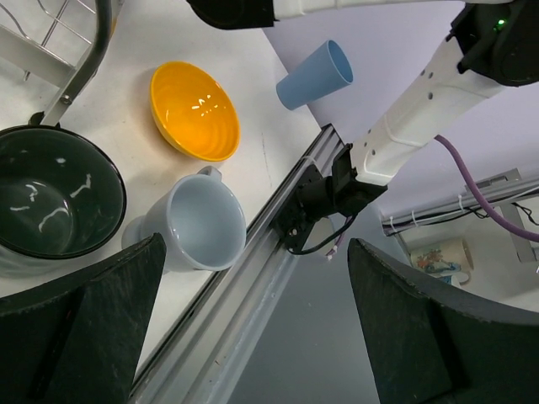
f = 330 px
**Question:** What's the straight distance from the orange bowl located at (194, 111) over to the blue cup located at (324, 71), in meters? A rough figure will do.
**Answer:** Approx. 0.26 meters.

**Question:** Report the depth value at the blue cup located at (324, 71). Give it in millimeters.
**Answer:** Approx. 566 millimeters.

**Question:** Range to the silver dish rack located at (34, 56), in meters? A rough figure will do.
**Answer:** Approx. 0.26 meters.

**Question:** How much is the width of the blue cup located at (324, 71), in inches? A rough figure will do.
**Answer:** Approx. 3 inches.

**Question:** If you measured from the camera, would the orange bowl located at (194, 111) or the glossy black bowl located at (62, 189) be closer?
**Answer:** The glossy black bowl.

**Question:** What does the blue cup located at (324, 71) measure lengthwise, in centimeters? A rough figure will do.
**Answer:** Approx. 14 centimeters.

